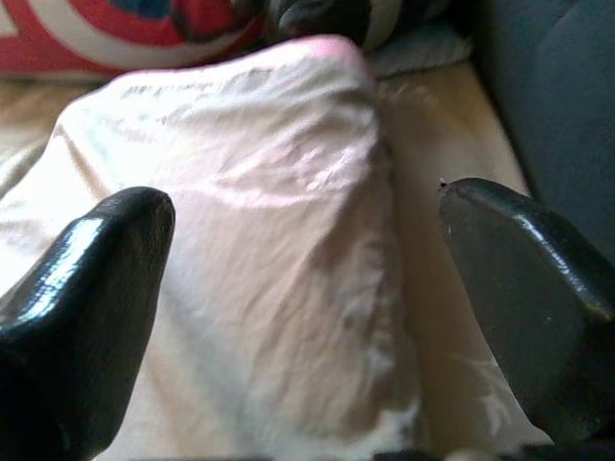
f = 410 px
Q1. Determine the distance from the pillow seen at (238, 221) to the surface at (321, 170). [centimetres] Answer in a sentence.
A1. I'd say 7.2 centimetres.

Q2. Can you tell me whether the pillow seen at (238, 221) or the surface at (93, 13) is closer to the camera? Tell me briefly.
A2. Should be the pillow seen at (238, 221).

Q3. Tell me the distance between the camera and the surface at (491, 333). [centimetres] Tell me briefly.
A3. Approximately 8.4 centimetres.

Q4. Compute the depth of the surface at (601, 205) in camera coordinates. [centimetres] Answer in a sentence.
A4. Its depth is about 29.6 centimetres.

Q5. What's the depth to the surface at (569, 391), in centimetres? Answer in a sentence.
A5. That's 6.3 centimetres.

Q6. Give the depth of the surface at (398, 276) relative to the camera. [centimetres] Tell me briefly.
A6. 28.4 centimetres.

